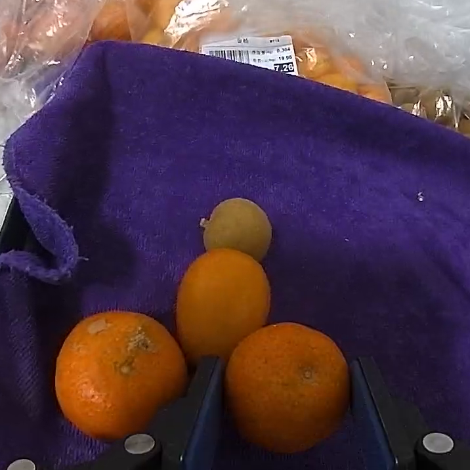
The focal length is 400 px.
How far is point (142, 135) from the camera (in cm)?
17.9
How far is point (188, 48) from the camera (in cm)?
20.0
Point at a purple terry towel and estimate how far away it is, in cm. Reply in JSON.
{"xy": [411, 234], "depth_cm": 21.6}
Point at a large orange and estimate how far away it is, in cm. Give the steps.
Pixel: (222, 293)
Endpoints: (223, 248), (223, 359)
Span in pixels = 359 - 248 = 111 px
Real span ≈ 3.6 cm
Depth = focal length * real span / span in pixels = 400 * 3.6 / 111 = 13.0 cm
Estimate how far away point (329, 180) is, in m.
0.214
